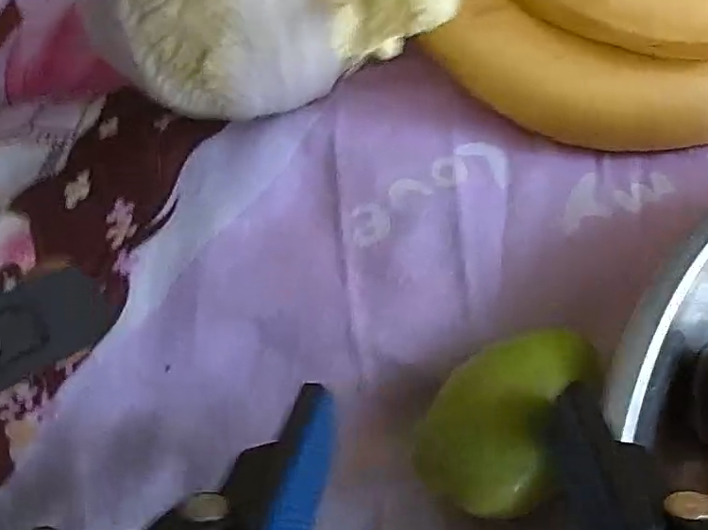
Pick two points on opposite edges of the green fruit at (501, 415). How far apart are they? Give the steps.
True span ≈ 4.7 cm
Edges: (460, 510), (540, 329)
Span in the image = √((540 - 460)² + (510 - 329)²) = 198 px
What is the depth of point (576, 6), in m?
0.16
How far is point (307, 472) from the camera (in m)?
0.10
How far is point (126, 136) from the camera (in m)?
0.21
